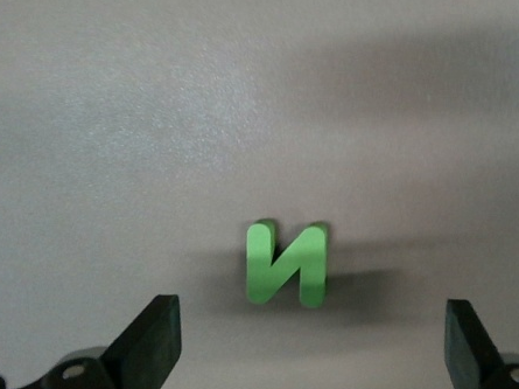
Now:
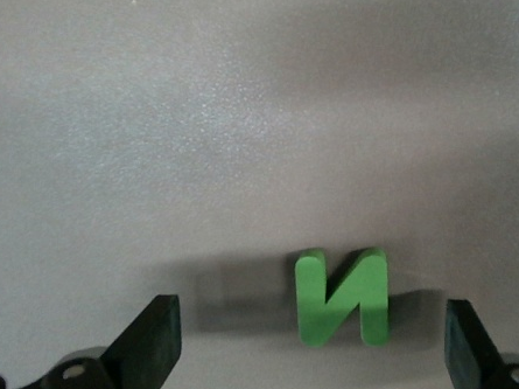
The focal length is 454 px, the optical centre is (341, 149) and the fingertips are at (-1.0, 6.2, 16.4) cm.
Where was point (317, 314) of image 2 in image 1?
[264, 274]
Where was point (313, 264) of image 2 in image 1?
[262, 231]
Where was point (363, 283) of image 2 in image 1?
[304, 250]
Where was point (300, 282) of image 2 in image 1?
[250, 244]
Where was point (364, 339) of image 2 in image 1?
[301, 299]
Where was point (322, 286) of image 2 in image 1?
[268, 250]
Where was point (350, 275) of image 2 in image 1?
[293, 242]
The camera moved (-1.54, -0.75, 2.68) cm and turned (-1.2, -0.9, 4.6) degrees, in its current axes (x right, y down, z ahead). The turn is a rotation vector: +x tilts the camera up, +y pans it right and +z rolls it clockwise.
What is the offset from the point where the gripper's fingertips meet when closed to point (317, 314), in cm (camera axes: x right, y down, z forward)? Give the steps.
Match in image 1: (264, 274)
Lens distortion: small
Without the rotation = (264, 274) rotated by (1.2, 0.9, -4.6) degrees = (282, 269)
Shift in y = 269 - 314 = -45 px
Pixels from centre = 269 - 149 = 120 px
Depth = (focal length * move down - pixels from centre * move ahead) / shift = (454 * (-0.75) - 120 * 2.68) / (-45) = (-340.5 - 321.6) / (-45) = -662.1 / (-45) = 14.7 cm
Right of the camera = (x - centre x) * depth / focal length = (317 - 341) * 14.7 / 454 = -0.8 cm
Down from the camera = (y - centre y) * depth / focal length = (314 - 149) * 14.7 / 454 = 5.3 cm
From the fingertips = (right, down, depth) - fingertips = (-0.8, 5.3, 14.7) - (-1.0, 6.2, 16.4) = (0.2, -0.9, -1.7) cm
Between the fingers? maybe
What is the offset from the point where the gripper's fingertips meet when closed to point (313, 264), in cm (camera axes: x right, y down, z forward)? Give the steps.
Match in image 1: (262, 231)
Lens distortion: small
Without the rotation = (262, 231) rotated by (1.2, 0.9, -4.6) degrees = (276, 227)
Shift in x = 276 - 313 = -37 px
Pixels from centre = 276 - 341 = -65 px
Depth = (focal length * move right - pixels from centre * move ahead) / shift = (454 * (-1.54) - (-65) * 2.68) / (-37) = (-699.16 - (-174.2)) / (-37) = -524.96 / (-37) = 14.2 cm
Right of the camera = (x - centre x) * depth / focal length = (313 - 341) * 14.2 / 454 = -0.9 cm
Down from the camera = (y - centre y) * depth / focal length = (264 - 149) * 14.2 / 454 = 3.6 cm
From the fingertips = (right, down, depth) - fingertips = (-0.9, 3.6, 14.2) - (-1.0, 6.2, 16.4) = (0.1, -2.6, -2.2) cm
Between the fingers? no
